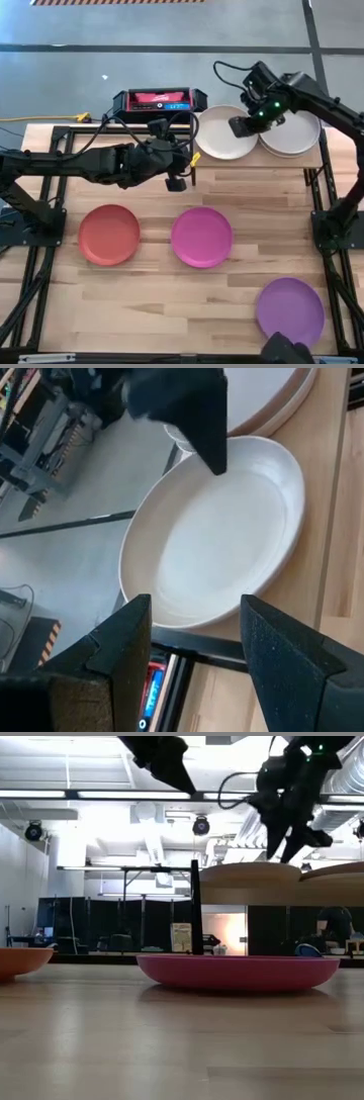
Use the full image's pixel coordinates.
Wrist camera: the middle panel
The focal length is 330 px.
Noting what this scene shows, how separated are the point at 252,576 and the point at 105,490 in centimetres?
286.0

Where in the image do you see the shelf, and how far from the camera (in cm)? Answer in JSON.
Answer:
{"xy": [307, 586], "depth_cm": 24.2}

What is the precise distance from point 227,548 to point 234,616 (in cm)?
7.4

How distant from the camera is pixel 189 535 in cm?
34.3

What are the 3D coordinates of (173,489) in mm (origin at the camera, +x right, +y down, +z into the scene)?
(-10, -68, 365)

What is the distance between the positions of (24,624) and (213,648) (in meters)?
2.926

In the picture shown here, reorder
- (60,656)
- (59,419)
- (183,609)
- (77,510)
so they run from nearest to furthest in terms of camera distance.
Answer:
(60,656), (183,609), (77,510), (59,419)

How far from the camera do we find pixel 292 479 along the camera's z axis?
0.270 m

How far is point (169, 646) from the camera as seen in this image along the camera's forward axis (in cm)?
26.0

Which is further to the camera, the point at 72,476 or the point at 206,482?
the point at 72,476

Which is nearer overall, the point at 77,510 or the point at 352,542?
the point at 352,542

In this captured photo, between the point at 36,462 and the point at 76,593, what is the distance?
5.558 feet

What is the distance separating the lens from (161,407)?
184mm

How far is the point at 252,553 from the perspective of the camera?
0.917 feet

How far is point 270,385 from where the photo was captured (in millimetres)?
383

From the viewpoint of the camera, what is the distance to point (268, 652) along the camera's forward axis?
0.271 ft

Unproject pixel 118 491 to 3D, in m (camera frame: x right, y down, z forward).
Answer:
(-0.543, -0.499, 2.799)

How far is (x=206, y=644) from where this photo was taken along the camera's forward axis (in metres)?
0.231
